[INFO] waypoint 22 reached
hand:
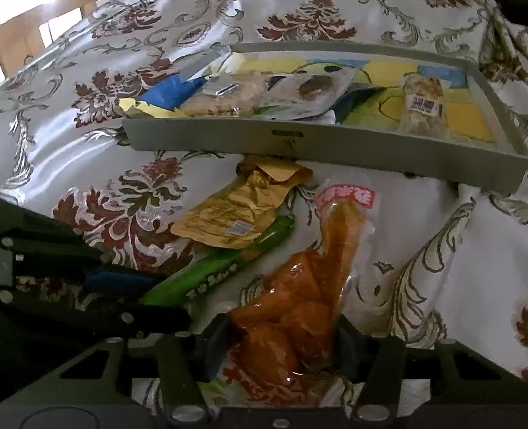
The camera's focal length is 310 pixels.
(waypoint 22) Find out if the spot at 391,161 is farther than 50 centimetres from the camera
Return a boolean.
false
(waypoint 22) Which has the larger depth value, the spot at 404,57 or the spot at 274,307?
the spot at 404,57
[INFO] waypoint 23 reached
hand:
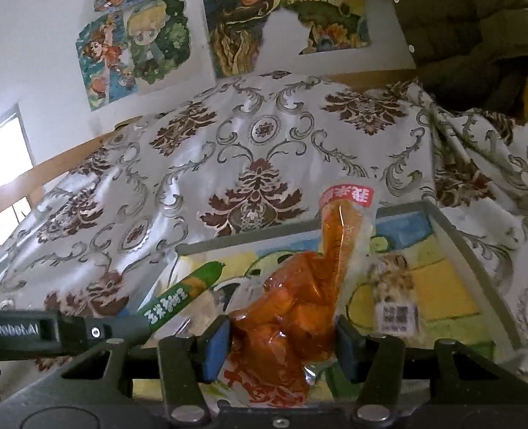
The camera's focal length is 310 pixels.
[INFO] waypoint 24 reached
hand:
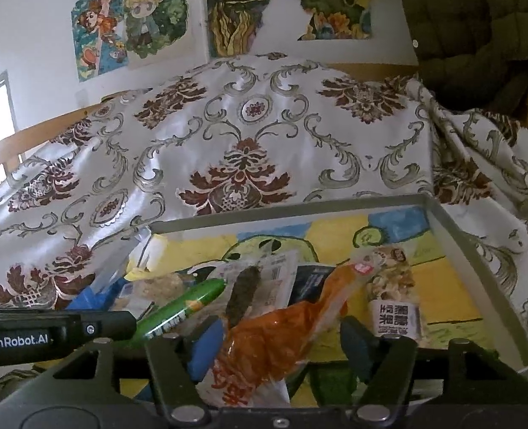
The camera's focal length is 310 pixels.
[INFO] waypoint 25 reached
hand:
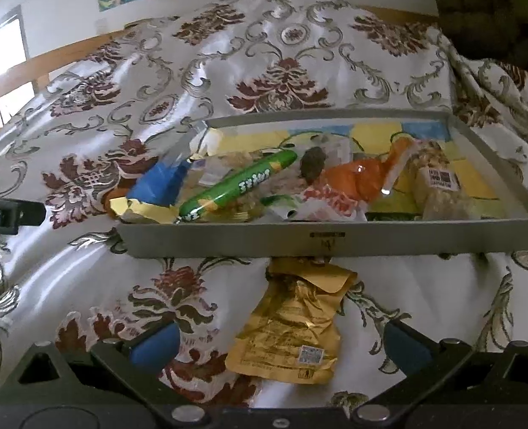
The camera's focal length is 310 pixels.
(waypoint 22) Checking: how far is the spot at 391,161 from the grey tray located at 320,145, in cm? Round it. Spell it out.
five centimetres
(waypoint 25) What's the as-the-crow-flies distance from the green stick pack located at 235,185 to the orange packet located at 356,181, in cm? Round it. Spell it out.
ten centimetres
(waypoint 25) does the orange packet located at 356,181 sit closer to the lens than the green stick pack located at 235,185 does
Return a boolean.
true
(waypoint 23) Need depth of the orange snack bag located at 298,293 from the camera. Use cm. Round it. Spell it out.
thirteen centimetres
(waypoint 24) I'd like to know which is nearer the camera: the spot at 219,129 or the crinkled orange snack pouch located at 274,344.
the crinkled orange snack pouch located at 274,344
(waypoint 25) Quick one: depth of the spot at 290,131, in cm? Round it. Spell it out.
forty-two centimetres
